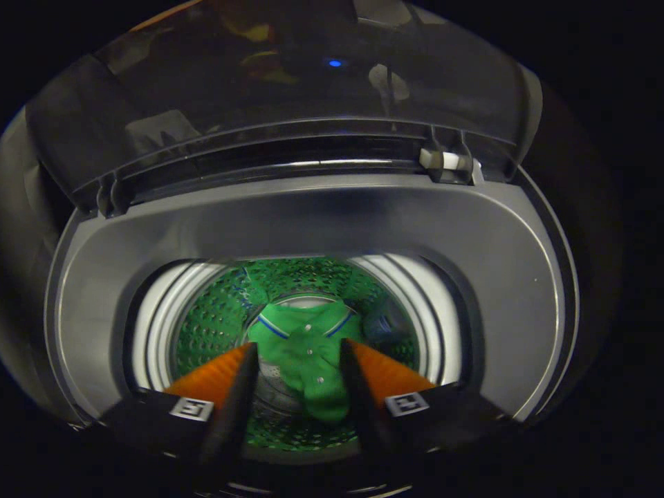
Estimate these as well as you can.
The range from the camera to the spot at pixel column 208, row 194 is 12.0cm.
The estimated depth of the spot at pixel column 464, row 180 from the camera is 11.7cm.
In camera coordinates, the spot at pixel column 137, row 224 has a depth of 11.8cm.
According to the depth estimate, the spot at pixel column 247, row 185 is 12.2cm from the camera.
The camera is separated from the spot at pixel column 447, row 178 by 11.8cm.
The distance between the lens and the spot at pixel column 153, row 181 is 11.7cm.
